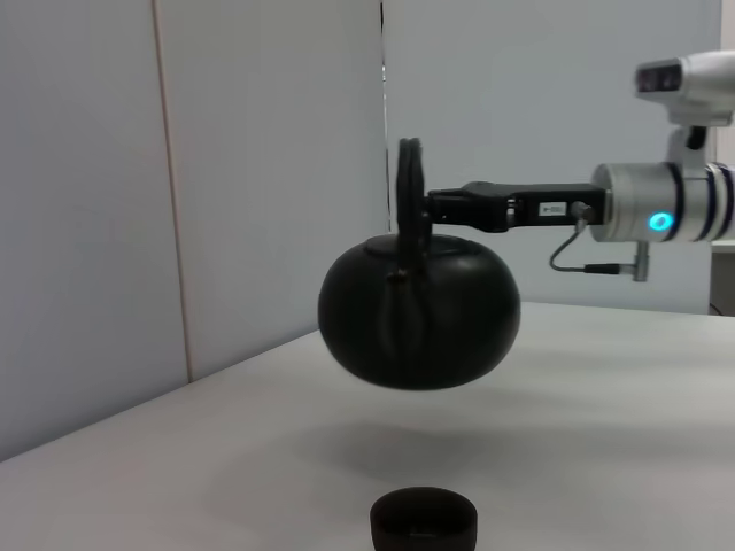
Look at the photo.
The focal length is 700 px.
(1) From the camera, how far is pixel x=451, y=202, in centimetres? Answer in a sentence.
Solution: By my estimate, pixel x=451, y=202 is 44.8 centimetres from the camera.
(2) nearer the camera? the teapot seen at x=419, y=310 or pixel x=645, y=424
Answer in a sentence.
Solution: In the depth comparison of the teapot seen at x=419, y=310 and pixel x=645, y=424, the closer one is the teapot seen at x=419, y=310.
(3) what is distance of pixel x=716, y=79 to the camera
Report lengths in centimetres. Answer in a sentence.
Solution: Seen from the camera, pixel x=716, y=79 lies at a depth of 41.1 centimetres.
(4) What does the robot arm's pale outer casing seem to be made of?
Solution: It seems to be made of metal.
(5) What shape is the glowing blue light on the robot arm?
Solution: Round, like a ring
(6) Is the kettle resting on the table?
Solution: No, it is being held up in the air by a robot arm.
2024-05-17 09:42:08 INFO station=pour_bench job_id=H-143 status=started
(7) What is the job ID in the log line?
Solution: H-143
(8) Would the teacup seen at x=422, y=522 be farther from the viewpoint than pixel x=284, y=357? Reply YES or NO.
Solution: NO.
